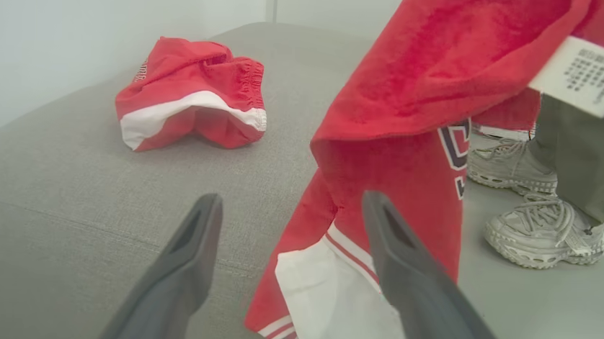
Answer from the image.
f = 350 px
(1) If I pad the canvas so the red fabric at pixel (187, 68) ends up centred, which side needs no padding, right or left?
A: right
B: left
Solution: A
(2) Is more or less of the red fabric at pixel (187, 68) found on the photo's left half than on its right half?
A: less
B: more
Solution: B
